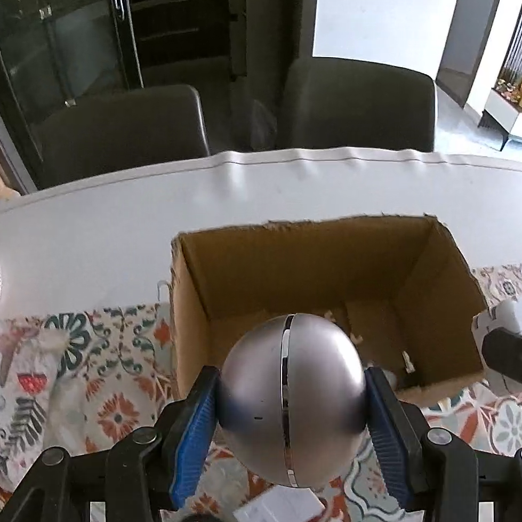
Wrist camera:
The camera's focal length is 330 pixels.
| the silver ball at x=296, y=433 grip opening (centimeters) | 4.8 |
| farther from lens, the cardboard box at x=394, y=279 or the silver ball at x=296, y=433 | cardboard box |
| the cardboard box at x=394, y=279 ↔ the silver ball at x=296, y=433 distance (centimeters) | 28.1 |
